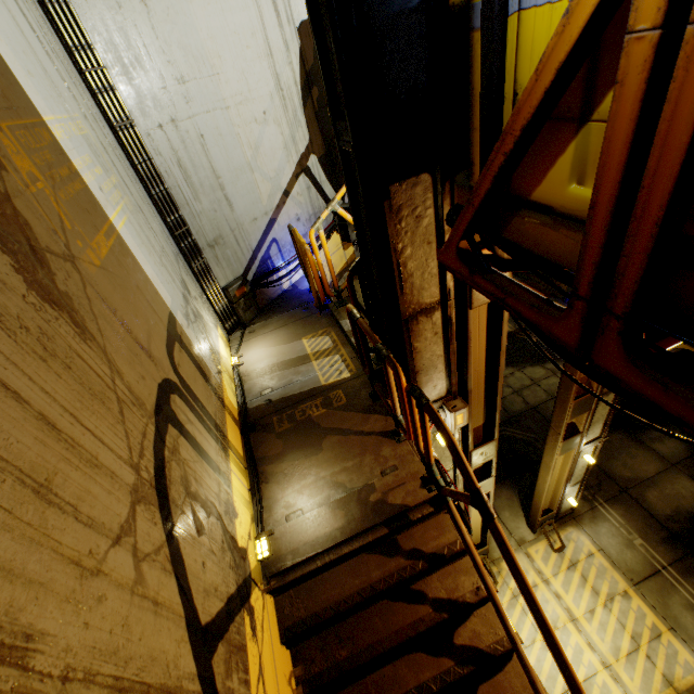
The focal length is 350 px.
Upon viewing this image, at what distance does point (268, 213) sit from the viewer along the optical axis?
22.0 feet

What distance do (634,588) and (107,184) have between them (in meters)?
11.2

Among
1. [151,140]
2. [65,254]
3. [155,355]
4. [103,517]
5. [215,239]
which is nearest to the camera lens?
[103,517]

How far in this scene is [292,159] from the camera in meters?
6.87

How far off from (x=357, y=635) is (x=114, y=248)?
13.4 feet

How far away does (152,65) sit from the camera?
4660 millimetres

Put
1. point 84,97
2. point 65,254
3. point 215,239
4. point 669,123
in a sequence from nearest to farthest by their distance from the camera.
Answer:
point 669,123 < point 65,254 < point 84,97 < point 215,239

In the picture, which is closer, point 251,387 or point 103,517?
point 103,517

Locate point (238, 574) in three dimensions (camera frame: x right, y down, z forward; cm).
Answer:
(-88, 184, 281)

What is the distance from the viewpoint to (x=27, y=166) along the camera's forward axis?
2.22m

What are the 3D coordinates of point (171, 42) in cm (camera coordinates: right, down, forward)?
(-241, -419, 478)

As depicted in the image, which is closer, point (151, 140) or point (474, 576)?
point (474, 576)

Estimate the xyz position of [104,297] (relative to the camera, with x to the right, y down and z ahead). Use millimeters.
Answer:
(-1753, -357, 2510)

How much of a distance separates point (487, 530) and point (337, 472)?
4.93 metres

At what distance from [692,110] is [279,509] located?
13.2 ft

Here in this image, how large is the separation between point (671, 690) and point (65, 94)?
12.2m

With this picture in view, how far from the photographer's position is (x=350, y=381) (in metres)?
4.93

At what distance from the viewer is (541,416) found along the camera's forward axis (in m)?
10.5

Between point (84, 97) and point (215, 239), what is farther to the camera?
point (215, 239)

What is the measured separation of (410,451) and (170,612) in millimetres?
2633

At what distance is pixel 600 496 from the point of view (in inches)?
336

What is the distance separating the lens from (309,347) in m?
5.74

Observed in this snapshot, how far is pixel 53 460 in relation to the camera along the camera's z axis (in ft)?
4.90
